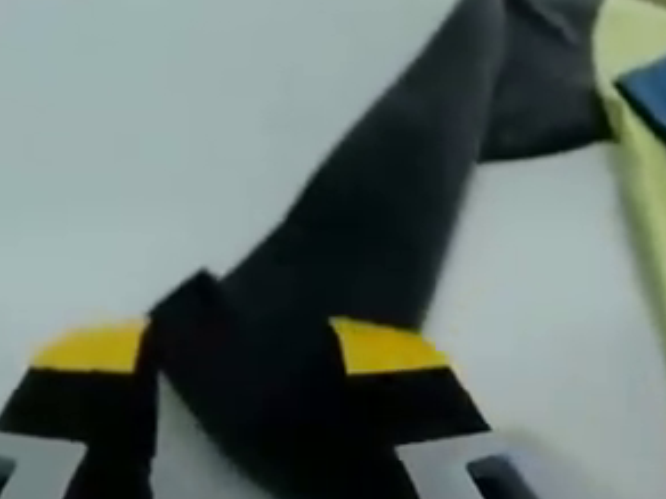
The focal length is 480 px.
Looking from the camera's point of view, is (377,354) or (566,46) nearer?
(377,354)

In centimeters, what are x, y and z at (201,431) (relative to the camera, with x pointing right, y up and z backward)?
(-3.3, -5.2, -12.6)

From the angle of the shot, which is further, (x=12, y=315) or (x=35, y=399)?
(x=12, y=315)

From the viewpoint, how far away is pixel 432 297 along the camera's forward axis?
0.152 metres

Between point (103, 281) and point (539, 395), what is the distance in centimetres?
14.3

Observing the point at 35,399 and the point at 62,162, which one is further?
the point at 62,162

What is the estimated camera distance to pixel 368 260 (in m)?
0.148

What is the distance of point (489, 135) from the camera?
7.58 inches

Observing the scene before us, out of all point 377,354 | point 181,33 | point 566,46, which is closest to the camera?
point 377,354

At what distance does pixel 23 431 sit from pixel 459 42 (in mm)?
213

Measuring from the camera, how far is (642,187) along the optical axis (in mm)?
185

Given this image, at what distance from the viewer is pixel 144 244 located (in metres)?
0.150

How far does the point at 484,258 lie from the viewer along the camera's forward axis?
0.542 feet

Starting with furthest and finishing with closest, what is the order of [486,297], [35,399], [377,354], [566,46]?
[566,46], [486,297], [377,354], [35,399]

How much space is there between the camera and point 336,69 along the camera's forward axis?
0.667 feet

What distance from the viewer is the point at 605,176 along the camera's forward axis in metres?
0.192

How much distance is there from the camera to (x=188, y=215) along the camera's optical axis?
0.158 metres

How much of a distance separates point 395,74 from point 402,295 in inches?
4.34

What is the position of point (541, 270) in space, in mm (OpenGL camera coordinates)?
(76, -11, -165)

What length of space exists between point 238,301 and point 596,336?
12.4 centimetres

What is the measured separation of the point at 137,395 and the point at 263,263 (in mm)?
68

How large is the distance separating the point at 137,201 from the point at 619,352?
18.1cm

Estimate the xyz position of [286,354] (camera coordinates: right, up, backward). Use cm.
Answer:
(-1.2, -2.9, -13.1)
